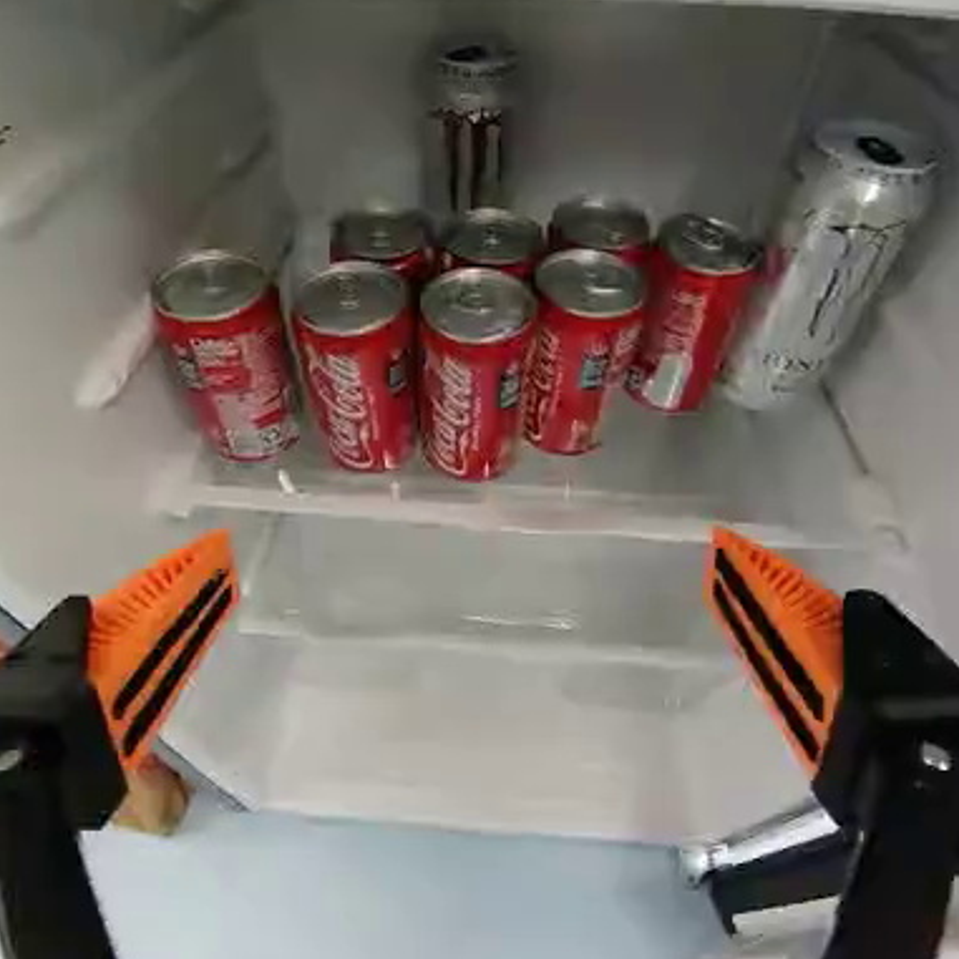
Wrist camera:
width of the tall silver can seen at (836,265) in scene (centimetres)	5.9
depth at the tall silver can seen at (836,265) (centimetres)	29.3
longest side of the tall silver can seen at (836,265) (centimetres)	15.3
